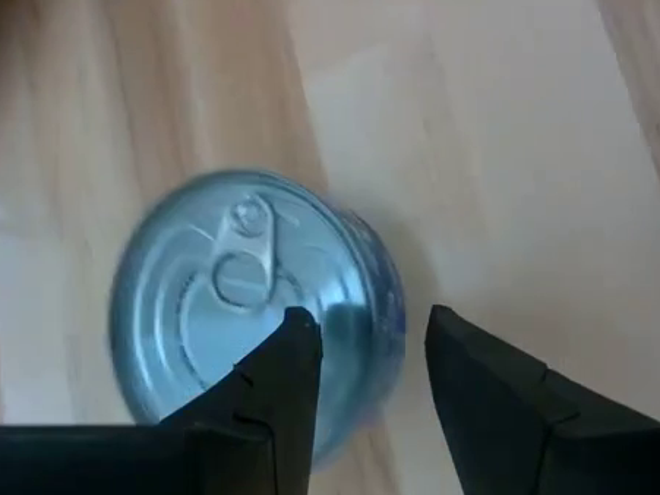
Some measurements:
**I'd like the distance from the camera to the spot at (177,324). (Unit: millimetres) Answer in JSON.**
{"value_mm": 133}

**Depth to the spot at (287,315), please. (Unit: millimetres) Answer in JSON.**
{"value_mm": 100}

**Range to the spot at (300,346) in millimetres? Answer in JSON.**
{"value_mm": 84}

**Need depth of the spot at (512,62) from the camera. (Unit: millimetres) Answer in JSON.**
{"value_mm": 133}

**which is nearer, the spot at (567,387) or the spot at (132,51)
Answer in JSON.**
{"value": "spot at (567,387)"}

**How far is the spot at (49,302) from me, looking through this camera in millimetres? Answer in JSON.**
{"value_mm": 201}

